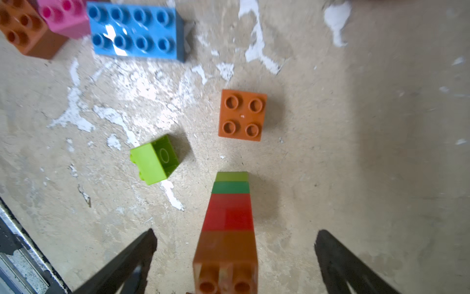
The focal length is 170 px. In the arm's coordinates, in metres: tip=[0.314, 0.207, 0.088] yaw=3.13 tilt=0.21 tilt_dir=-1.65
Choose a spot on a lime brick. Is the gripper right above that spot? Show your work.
Lime brick: pixel (224, 176)
Where the gripper would land: (235, 240)
Offset right in the picture ≈ -0.009 m
Offset up in the picture ≈ 0.007 m
Picture right, in the arm's axes = (cos(yaw), sin(yaw)) = (cos(3.13), sin(3.13)) = (-1.000, 0.012)
Picture up, in the arm's axes = (-sin(yaw), cos(yaw)) = (-0.012, -1.000)
Move = offset right × picture right + offset up × picture up = -0.009 × (-1.000, 0.012) + 0.007 × (-0.012, -1.000) = (0.009, -0.007) m
Target = tip + move = (0.314, 0.207) + (0.009, -0.007) = (0.323, 0.200) m
Distance to move = √(0.009² + (-0.007)²) = 0.011 m
Lined up (within 0.02 m)? 0.011 < 0.02, so yes
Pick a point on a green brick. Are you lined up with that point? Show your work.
Green brick: pixel (154, 156)
Where the gripper would land: (235, 240)
Offset right in the picture ≈ -0.064 m
Offset up in the picture ≈ 0.032 m
Picture right, in the arm's axes = (cos(yaw), sin(yaw)) = (cos(3.13), sin(3.13)) = (-1.000, 0.012)
Picture up, in the arm's axes = (-sin(yaw), cos(yaw)) = (-0.012, -1.000)
Move = offset right × picture right + offset up × picture up = -0.064 × (-1.000, 0.012) + 0.032 × (-0.012, -1.000) = (0.064, -0.033) m
Target = tip + move = (0.314, 0.207) + (0.064, -0.033) = (0.378, 0.174) m
Distance to move = √(0.064² + (-0.033)²) = 0.072 m
Lined up (within 0.02 m)? 0.072 ≥ 0.02, so no
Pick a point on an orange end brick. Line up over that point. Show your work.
Orange end brick: pixel (242, 105)
Where the gripper would land: (235, 240)
Offset right in the picture ≈ 0.005 m
Offset up in the picture ≈ 0.070 m
Picture right, in the arm's axes = (cos(yaw), sin(yaw)) = (cos(3.13), sin(3.13)) = (-1.000, 0.012)
Picture up, in the arm's axes = (-sin(yaw), cos(yaw)) = (-0.012, -1.000)
Move = offset right × picture right + offset up × picture up = 0.005 × (-1.000, 0.012) + 0.070 × (-0.012, -1.000) = (-0.006, -0.070) m
Target = tip + move = (0.314, 0.207) + (-0.006, -0.070) = (0.308, 0.137) m
Distance to move = √((-0.006)² + (-0.070)²) = 0.070 m
Lined up to begin with (within 0.02 m)? 0.070 ≥ 0.02, so no
